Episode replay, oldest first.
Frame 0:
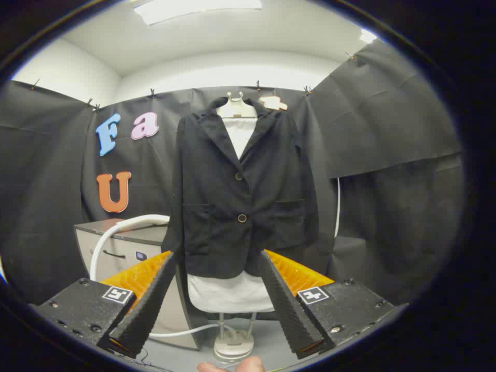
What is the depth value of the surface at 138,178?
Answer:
approx. 34.5 inches
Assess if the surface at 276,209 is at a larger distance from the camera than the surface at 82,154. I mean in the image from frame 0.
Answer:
nope
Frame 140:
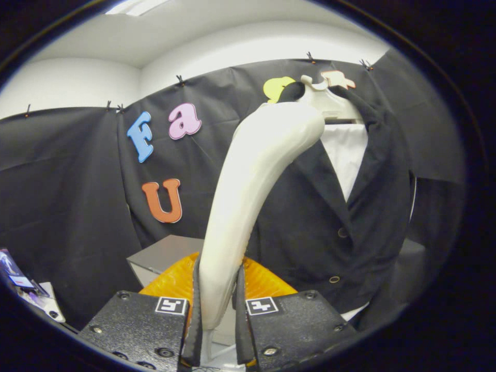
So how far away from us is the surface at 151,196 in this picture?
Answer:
approx. 36.0 inches
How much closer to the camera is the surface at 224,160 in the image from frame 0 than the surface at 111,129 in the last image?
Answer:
13.1 inches
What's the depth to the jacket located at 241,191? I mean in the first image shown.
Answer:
approx. 17.2 inches
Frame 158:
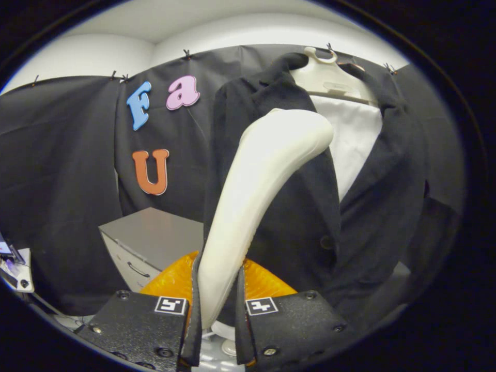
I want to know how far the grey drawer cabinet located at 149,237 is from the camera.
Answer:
approx. 17.8 inches
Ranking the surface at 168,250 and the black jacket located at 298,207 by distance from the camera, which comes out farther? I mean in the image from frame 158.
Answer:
the surface at 168,250
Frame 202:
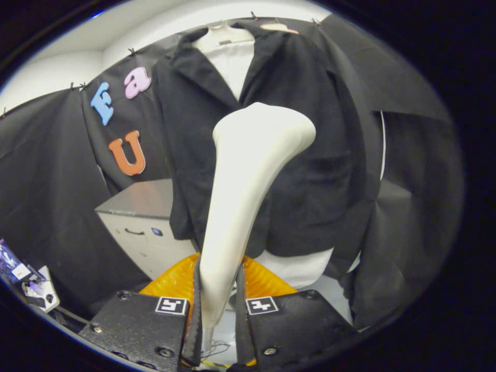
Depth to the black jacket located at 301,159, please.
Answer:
approx. 10.7 inches
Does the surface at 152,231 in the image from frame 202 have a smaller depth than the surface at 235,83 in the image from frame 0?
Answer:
yep
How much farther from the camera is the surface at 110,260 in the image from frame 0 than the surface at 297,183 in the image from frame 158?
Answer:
7.9 inches
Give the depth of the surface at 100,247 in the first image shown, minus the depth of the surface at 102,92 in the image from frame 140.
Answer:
-16.5 inches
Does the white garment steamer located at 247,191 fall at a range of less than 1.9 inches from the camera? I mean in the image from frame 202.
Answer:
nope
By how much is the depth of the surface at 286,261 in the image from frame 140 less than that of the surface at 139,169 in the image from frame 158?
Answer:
22.3 inches
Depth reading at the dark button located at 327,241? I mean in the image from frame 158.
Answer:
approx. 7.4 inches
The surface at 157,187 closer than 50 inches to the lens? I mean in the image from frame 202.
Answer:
yep
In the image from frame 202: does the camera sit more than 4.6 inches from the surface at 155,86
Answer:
yep
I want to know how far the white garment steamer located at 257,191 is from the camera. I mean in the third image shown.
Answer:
approx. 4.2 inches
